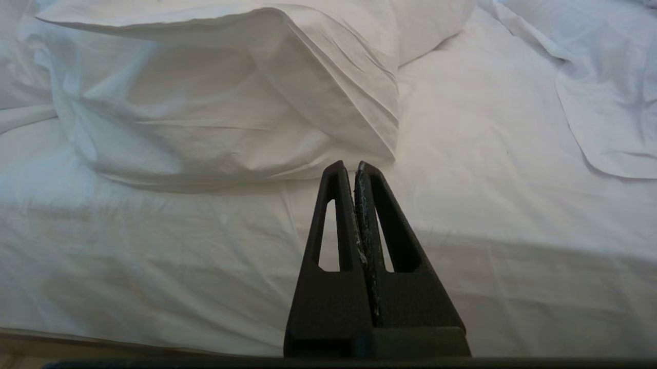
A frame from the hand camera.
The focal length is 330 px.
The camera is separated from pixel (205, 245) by 32.6 cm.
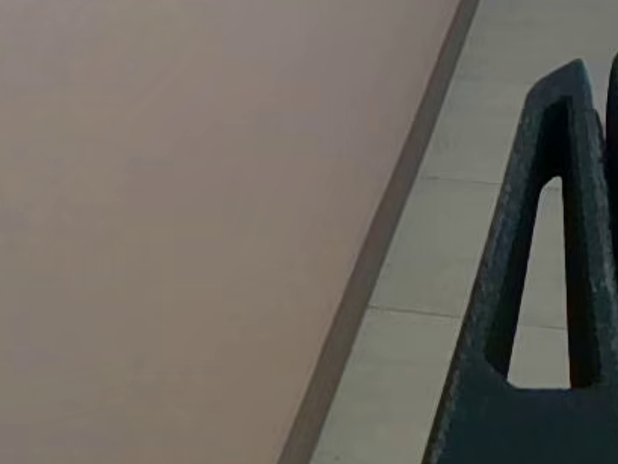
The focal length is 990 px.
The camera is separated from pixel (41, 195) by 52.8 cm.
